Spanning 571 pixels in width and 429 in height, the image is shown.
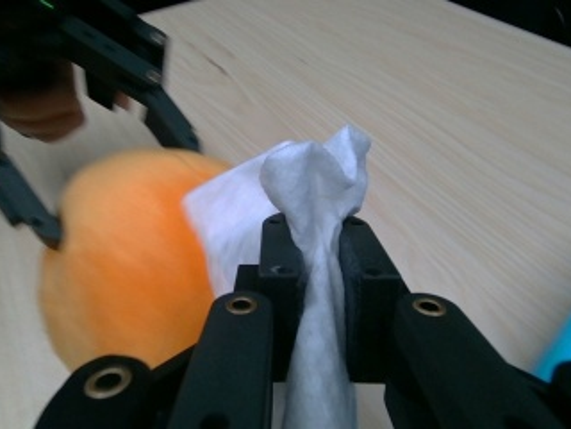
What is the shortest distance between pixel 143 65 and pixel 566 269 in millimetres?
268

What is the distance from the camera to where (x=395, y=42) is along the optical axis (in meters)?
0.445

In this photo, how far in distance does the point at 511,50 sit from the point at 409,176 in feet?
0.824

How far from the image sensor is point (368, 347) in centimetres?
7.6

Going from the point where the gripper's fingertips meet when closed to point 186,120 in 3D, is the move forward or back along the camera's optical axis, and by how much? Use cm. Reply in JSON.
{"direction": "forward", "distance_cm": 6.5}

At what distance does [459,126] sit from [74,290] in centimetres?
32.6

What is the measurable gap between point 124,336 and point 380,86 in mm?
349

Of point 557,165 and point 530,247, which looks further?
point 557,165

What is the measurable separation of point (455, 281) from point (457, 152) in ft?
0.410

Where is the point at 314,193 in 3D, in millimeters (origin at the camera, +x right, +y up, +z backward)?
(7, 5, -95)

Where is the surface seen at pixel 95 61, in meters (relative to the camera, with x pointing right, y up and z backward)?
(-0.087, 0.070, -0.173)

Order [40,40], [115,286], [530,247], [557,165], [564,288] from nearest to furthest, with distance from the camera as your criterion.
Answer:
1. [115,286]
2. [40,40]
3. [564,288]
4. [530,247]
5. [557,165]

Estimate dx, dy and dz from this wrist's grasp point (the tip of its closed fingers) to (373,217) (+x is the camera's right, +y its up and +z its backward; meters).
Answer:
(0.056, 0.005, -0.158)

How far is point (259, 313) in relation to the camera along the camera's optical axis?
0.066 metres

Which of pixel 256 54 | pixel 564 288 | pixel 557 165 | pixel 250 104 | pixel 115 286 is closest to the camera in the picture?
pixel 115 286

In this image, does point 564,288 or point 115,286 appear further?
point 564,288

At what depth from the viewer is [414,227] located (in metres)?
0.265

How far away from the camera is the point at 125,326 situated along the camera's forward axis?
0.344ft

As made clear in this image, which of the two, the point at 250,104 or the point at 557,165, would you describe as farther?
the point at 250,104

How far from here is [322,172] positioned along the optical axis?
9.5 cm

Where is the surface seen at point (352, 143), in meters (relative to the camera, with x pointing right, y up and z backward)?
(0.019, 0.020, -0.112)

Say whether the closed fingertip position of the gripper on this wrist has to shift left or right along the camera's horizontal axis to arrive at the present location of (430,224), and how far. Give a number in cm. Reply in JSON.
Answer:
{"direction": "right", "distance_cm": 9.3}

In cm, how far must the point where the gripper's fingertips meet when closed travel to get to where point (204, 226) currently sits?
3.0

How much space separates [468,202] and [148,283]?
242mm

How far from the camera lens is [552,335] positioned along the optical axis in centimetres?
21.4

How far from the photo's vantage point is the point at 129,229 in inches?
4.64

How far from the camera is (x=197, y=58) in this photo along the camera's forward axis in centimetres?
42.3
